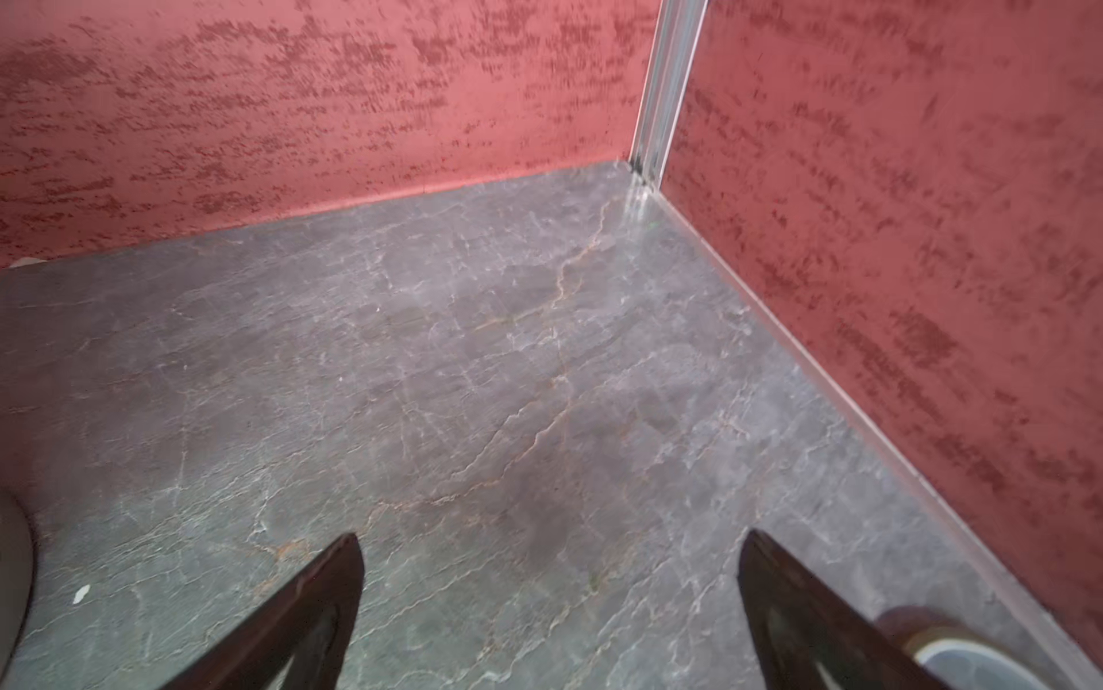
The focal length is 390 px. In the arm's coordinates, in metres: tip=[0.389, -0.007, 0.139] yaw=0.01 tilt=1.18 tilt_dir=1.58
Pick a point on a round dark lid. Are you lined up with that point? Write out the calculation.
Round dark lid: pixel (966, 656)
Going straight down, the gripper lands at: (540, 627)
Gap right in the picture ≈ 0.197 m
Gap up in the picture ≈ -0.014 m
Picture right, in the arm's axes = (cos(yaw), sin(yaw)) = (cos(0.01), sin(0.01)) = (1.000, 0.010)
Picture up, in the arm's axes = (-sin(yaw), cos(yaw)) = (-0.010, 1.000)
Move = gap right × picture right + gap up × picture up = 0.197 × (1.000, 0.010) + (-0.014) × (-0.010, 1.000) = (0.197, -0.012) m
Goal = tip + move = (0.389, -0.007) + (0.197, -0.012) = (0.586, -0.019) m
Distance to move = √(0.197² + (-0.012)²) = 0.197 m
Lined up (within 0.02 m)? 0.197 ≥ 0.02, so no
